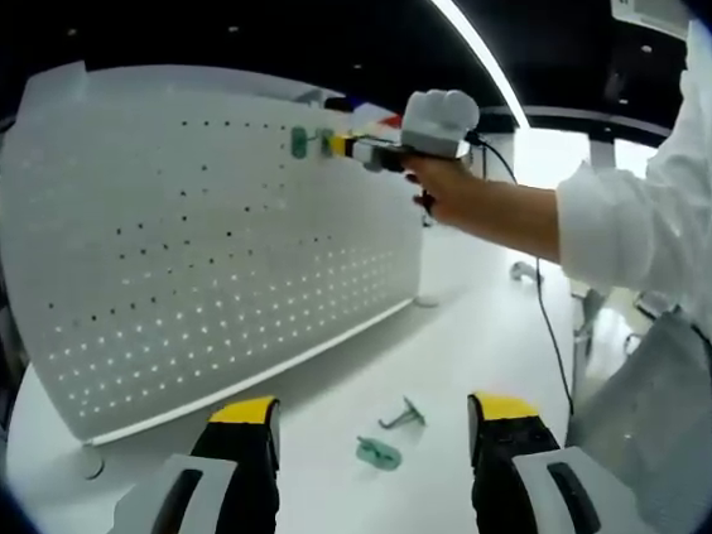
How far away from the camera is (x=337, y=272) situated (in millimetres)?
420

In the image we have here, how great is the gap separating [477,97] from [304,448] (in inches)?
194.94

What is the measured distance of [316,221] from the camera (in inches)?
14.62

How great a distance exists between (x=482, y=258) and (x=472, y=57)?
3220mm

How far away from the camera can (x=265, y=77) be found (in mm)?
2421

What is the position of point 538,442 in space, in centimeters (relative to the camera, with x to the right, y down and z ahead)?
(5.9, 5.7, 5.8)

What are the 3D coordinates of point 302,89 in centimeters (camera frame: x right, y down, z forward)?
(-70.6, -225.6, 282.0)

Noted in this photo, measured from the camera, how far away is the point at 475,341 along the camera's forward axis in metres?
0.421

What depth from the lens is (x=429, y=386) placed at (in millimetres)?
322

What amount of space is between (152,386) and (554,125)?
19.584ft

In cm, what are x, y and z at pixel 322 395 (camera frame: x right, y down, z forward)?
(-4.4, 16.4, 31.5)

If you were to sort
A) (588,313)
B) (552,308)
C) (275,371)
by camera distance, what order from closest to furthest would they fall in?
(275,371), (552,308), (588,313)

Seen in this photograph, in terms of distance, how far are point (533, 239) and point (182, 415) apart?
440mm

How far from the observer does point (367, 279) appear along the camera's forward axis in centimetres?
47.7

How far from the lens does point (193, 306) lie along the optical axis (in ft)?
0.855

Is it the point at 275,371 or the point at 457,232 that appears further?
the point at 457,232

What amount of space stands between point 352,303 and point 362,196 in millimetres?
182

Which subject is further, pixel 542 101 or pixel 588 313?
pixel 542 101

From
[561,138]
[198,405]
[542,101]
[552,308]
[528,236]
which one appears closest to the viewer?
[528,236]

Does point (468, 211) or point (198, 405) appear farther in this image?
point (198, 405)

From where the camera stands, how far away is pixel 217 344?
0.288 meters

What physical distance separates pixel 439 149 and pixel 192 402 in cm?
41.3

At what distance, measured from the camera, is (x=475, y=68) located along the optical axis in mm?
2716
